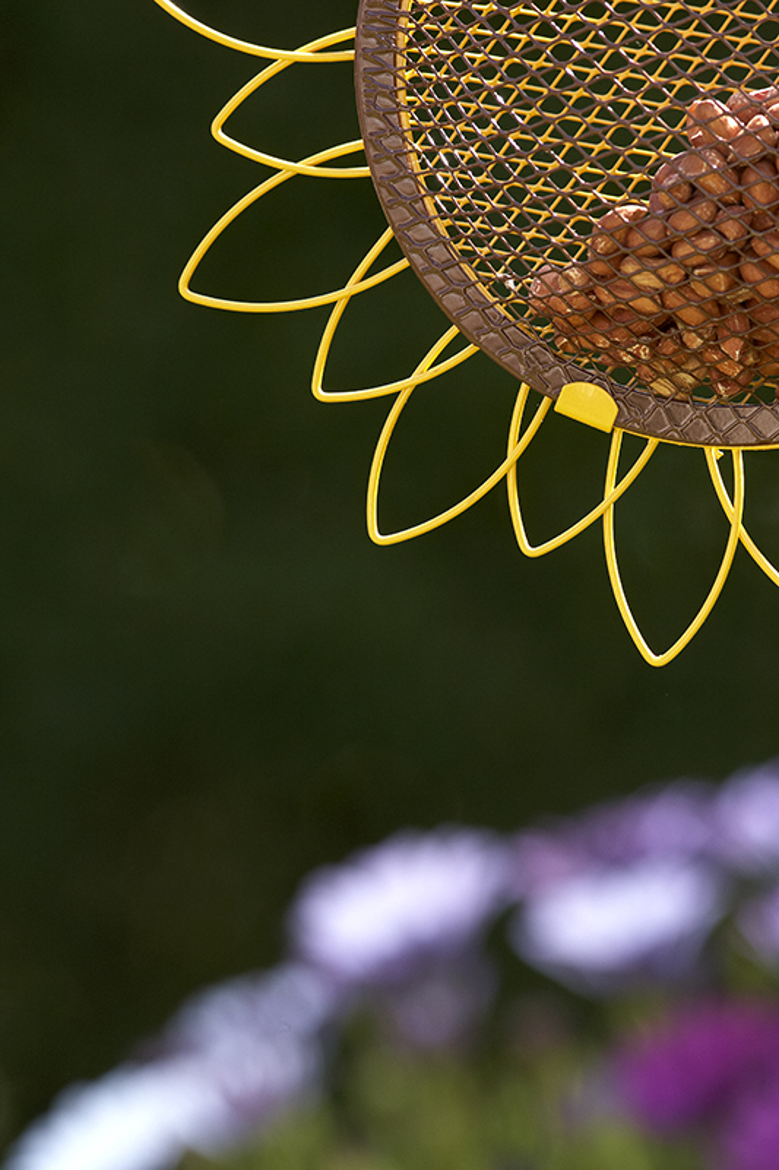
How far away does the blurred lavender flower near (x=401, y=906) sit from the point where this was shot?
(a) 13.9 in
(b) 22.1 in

(b) 22.1 in

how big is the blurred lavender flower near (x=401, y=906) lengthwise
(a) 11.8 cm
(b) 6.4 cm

(b) 6.4 cm

